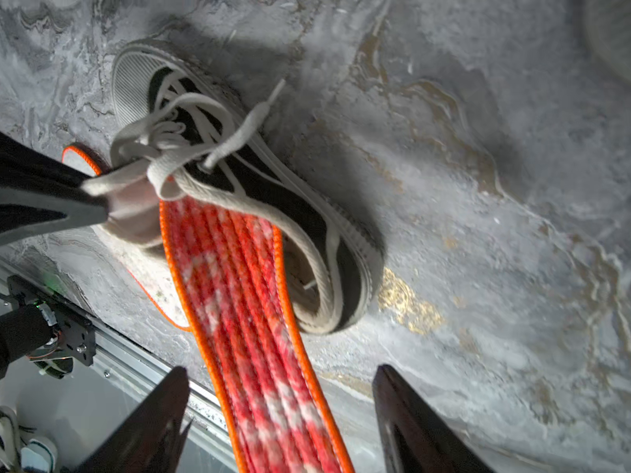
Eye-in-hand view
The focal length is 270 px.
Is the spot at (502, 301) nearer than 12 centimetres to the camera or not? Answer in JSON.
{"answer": false}
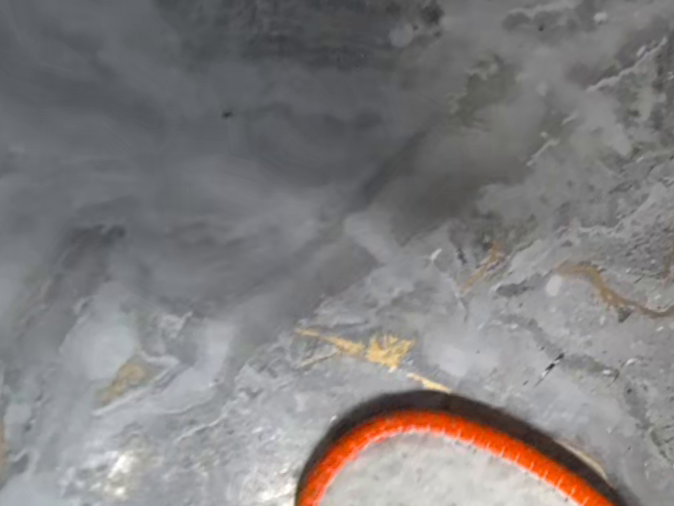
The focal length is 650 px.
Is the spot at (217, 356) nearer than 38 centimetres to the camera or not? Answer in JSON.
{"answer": true}
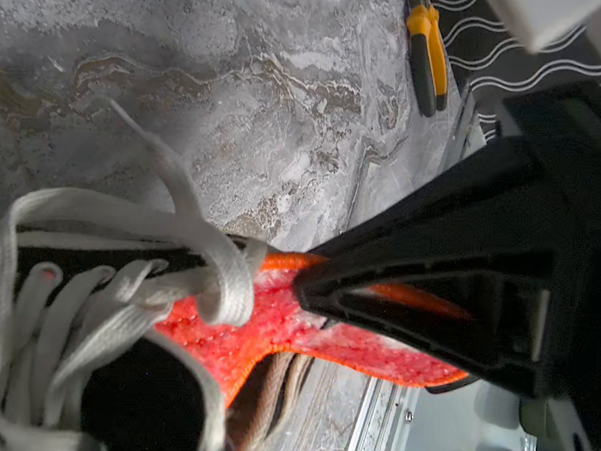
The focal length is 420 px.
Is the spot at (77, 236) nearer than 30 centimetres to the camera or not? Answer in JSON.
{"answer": true}
